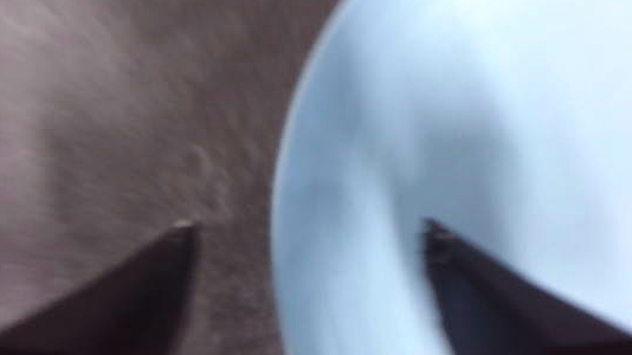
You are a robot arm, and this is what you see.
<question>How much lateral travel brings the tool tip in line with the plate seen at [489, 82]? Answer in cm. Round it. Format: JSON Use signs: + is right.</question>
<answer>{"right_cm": 5}</answer>
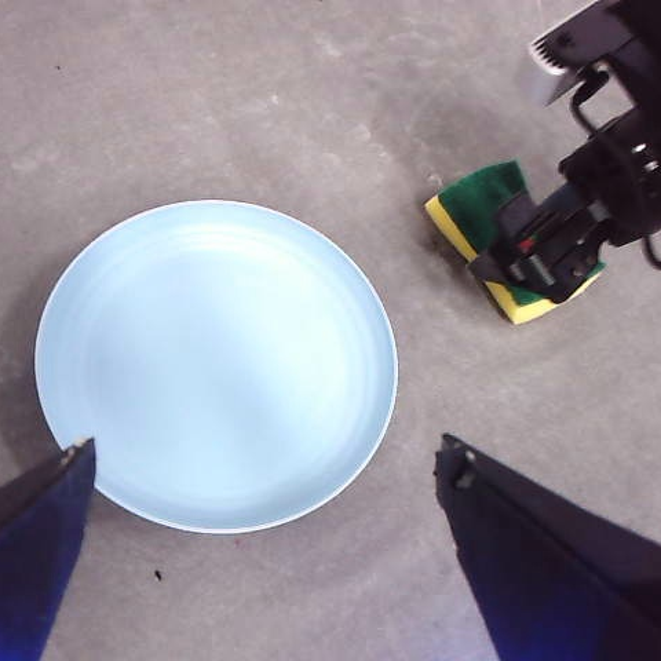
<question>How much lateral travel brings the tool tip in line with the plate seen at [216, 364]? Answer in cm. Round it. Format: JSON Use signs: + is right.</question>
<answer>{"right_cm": -3}</answer>
